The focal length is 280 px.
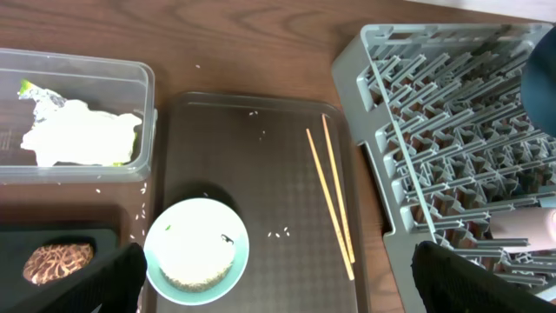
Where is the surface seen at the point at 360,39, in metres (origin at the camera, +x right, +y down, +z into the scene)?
(0.123, -0.180, 0.432)

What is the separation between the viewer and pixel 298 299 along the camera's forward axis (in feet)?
1.256

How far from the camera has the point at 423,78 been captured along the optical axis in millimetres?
564

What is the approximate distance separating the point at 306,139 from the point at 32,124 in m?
0.376

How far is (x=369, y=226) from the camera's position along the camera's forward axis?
0.445 metres

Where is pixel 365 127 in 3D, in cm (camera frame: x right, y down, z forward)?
(13.5, -4.7, 45.0)

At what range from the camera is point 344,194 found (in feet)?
1.466

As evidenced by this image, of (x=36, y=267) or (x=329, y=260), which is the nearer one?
(x=36, y=267)

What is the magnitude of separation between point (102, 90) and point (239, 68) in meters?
0.205

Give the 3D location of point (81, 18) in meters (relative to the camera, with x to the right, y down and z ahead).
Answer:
(-0.304, -0.211, 0.426)

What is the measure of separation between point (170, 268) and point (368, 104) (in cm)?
36.2

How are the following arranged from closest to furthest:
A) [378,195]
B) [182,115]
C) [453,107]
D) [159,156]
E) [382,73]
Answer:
1. [159,156]
2. [182,115]
3. [378,195]
4. [382,73]
5. [453,107]

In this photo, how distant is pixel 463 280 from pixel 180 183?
14.45 inches

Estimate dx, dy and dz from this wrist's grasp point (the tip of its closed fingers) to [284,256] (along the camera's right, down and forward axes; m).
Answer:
(0.007, 0.106, 0.300)

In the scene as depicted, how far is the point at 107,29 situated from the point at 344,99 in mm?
396

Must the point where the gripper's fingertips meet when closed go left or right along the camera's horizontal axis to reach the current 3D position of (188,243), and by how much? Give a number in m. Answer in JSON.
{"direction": "left", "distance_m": 0.117}

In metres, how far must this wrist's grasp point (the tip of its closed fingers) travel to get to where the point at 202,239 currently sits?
0.302

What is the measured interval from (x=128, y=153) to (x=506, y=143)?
0.626 metres

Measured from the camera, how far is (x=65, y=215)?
1.131 ft

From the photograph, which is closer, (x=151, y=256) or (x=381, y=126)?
(x=151, y=256)

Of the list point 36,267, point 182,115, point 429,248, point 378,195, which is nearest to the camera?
point 429,248

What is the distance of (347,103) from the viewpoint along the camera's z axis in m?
0.482

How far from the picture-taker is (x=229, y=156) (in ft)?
1.371

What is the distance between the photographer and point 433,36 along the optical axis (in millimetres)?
505

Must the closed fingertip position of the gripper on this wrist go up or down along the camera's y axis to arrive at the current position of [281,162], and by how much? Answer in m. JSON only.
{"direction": "up", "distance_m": 0.026}

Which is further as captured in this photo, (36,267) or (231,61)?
(231,61)

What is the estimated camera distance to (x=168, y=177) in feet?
1.270
